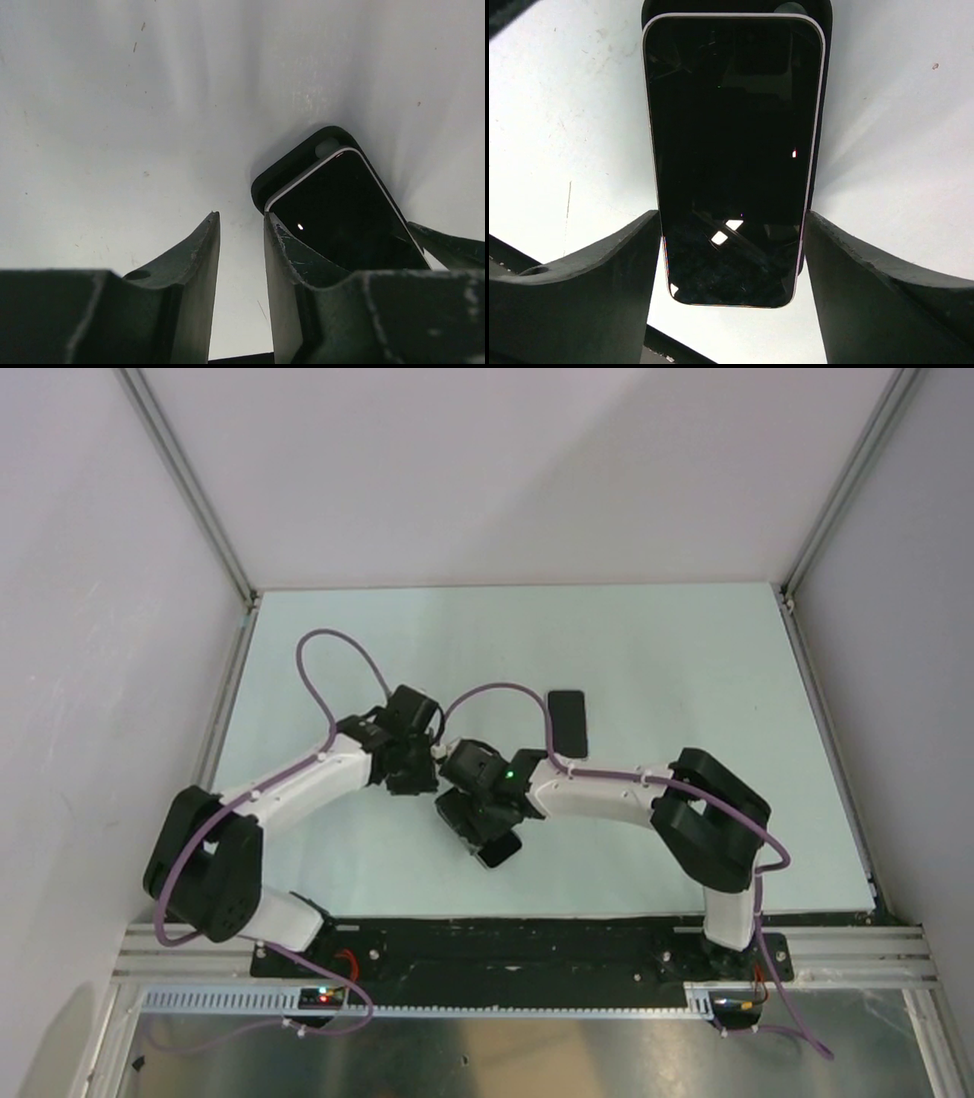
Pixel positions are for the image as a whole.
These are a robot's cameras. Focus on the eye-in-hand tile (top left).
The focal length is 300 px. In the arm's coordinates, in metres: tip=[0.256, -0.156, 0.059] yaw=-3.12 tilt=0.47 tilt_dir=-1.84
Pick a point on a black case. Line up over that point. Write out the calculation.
Black case: at (280, 171)
Going straight down, the gripper lands at: (230, 179)
Error right in the picture ≈ 0.031 m
Error up in the picture ≈ 0.007 m
Picture right, in the arm's axes = (cos(yaw), sin(yaw)) = (cos(-3.12), sin(-3.12)) = (-1.000, -0.022)
Picture up, in the arm's axes = (-sin(yaw), cos(yaw)) = (0.022, -1.000)
Move = error right · picture right + error up · picture up = 0.031 · (-1.000, -0.022) + 0.007 · (0.022, -1.000) = (-0.031, -0.008) m
New position = tip + move = (0.256, -0.156) + (-0.031, -0.008) = (0.225, -0.164) m
Distance to move = √((-0.031)² + (-0.008)²) = 0.032 m
Lined up before moving (within 0.02 m)? 0.032 ≥ 0.02, so no
